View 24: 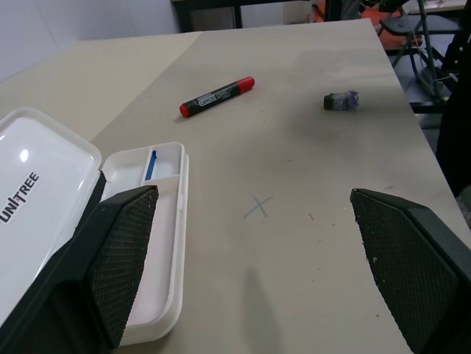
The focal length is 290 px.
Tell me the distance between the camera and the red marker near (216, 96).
Roughly 15.6 inches.

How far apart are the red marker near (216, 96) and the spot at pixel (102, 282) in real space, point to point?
Roughly 14.1 inches.

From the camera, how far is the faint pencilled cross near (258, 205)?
Roughly 9.6 inches.

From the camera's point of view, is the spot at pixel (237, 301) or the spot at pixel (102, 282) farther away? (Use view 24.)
The spot at pixel (237, 301).

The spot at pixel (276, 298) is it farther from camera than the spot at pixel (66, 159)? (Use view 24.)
No.

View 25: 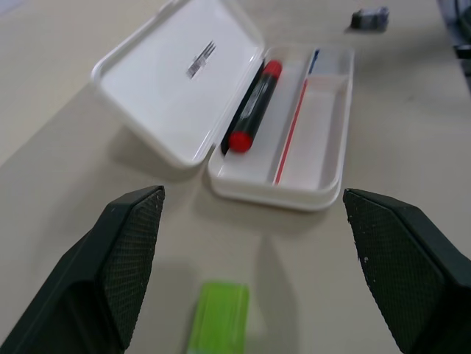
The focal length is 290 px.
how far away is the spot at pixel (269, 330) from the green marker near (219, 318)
Roughly 1.0 inches.

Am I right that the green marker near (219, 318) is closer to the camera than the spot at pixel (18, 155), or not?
Yes.

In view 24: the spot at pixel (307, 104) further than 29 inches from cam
No.

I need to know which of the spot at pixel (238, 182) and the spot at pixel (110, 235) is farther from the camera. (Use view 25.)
The spot at pixel (238, 182).

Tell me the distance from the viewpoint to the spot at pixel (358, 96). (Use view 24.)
Roughly 13.4 inches.

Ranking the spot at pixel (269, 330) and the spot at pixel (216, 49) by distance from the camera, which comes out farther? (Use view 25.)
The spot at pixel (216, 49).

